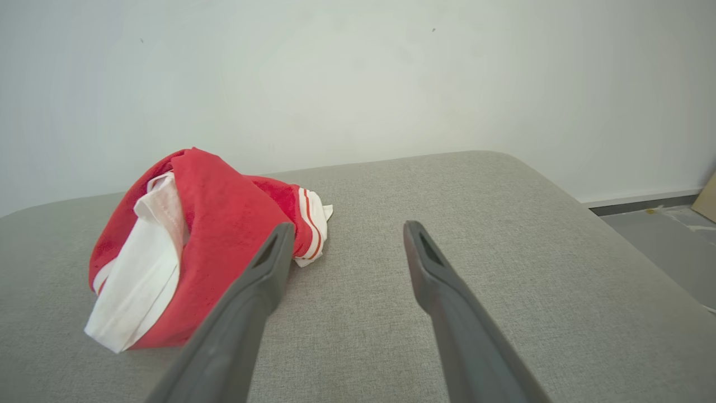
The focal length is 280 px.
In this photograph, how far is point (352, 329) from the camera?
242 millimetres

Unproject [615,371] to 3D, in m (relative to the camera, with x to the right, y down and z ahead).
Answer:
(0.200, 0.117, 0.202)

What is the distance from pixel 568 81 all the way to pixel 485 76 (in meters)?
0.200

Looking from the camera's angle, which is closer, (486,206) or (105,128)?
(486,206)

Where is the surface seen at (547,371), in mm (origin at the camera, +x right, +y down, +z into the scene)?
(147, 117, 206)

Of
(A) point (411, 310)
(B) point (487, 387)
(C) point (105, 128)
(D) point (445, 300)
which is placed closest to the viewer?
(B) point (487, 387)

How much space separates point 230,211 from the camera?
22.0 cm

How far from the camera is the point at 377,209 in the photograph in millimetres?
373

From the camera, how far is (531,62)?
22.85 inches

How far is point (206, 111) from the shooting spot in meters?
0.604

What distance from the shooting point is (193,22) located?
20.08 inches

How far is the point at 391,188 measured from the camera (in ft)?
1.369

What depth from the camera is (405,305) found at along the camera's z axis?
25.6 centimetres

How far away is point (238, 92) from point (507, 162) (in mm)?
565

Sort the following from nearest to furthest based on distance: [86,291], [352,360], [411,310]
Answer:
[352,360]
[411,310]
[86,291]

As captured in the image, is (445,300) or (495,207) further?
(495,207)

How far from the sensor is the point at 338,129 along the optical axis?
2.111ft

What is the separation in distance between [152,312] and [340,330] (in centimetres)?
14.8

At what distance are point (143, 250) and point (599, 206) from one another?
106.0 centimetres

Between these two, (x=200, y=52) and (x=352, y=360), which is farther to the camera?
(x=200, y=52)

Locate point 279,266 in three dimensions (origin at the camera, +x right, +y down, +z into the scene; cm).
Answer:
(-2.6, 1.5, 9.0)

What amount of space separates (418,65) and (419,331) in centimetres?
55.2

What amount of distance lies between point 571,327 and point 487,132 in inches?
21.60
